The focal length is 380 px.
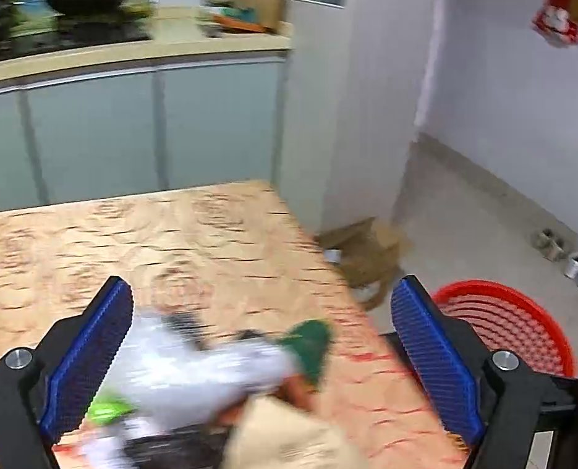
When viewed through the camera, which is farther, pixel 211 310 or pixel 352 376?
pixel 211 310

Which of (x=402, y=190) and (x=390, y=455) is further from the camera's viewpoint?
(x=402, y=190)

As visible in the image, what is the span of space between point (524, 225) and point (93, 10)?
2125mm

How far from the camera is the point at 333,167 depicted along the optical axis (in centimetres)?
101.3

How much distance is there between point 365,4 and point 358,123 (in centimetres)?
31.3

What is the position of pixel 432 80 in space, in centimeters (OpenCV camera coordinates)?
(93.4, -94.7, 217.2)

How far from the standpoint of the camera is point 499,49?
5.520 ft

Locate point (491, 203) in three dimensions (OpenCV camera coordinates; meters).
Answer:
(1.116, -0.137, 1.893)

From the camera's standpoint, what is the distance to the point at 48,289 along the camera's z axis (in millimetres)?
333

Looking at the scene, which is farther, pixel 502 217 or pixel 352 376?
pixel 502 217

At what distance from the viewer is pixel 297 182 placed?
1.171m

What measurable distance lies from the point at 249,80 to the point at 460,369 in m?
1.062

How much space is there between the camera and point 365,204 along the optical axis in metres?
1.179

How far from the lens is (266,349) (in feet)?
0.744

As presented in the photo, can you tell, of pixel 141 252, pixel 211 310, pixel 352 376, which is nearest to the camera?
pixel 352 376

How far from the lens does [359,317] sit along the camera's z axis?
0.366m

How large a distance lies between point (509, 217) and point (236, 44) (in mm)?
1646

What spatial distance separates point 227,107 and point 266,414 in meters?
0.958

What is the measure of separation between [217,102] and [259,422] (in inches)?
37.47

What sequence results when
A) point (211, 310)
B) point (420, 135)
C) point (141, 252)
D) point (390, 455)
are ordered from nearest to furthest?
1. point (390, 455)
2. point (211, 310)
3. point (141, 252)
4. point (420, 135)

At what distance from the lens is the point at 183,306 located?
351 millimetres

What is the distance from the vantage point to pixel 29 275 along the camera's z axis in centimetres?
34.1

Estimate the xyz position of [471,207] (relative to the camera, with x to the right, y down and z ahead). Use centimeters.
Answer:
(96.5, -11.7, 184.7)
